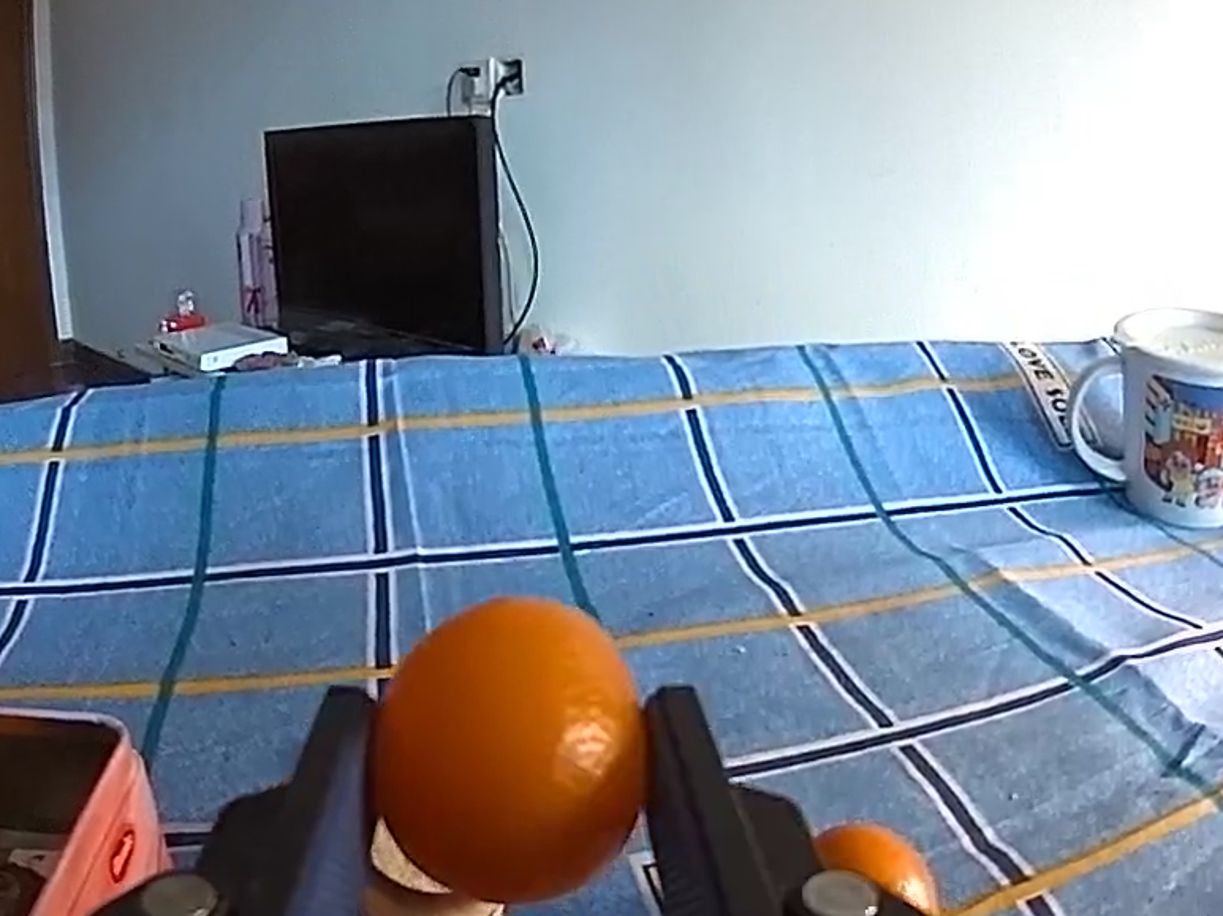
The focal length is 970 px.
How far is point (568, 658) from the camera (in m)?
0.11
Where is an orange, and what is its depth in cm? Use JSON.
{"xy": [505, 747], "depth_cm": 10.5}
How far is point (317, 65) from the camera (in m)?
2.21
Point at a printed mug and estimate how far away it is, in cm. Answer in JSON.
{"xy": [1200, 391], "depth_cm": 38.3}
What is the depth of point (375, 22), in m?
2.00
